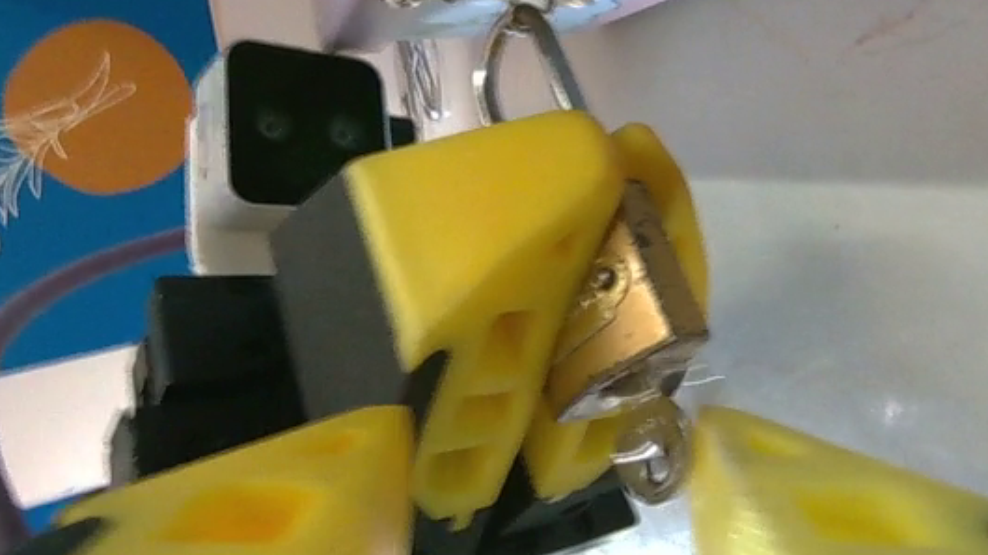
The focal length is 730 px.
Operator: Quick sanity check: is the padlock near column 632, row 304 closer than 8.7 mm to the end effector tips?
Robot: No
